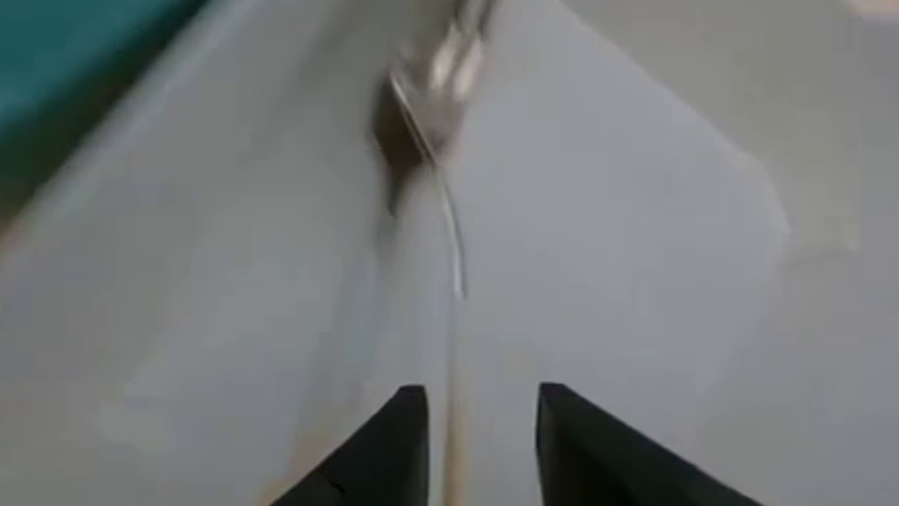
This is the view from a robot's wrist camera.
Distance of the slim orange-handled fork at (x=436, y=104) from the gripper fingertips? About 8.5 cm straight-line.
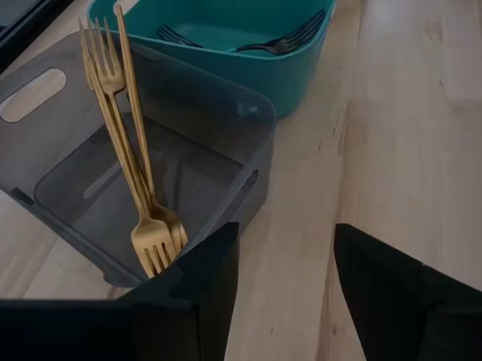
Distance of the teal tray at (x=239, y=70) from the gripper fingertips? About 16.8 cm straight-line.
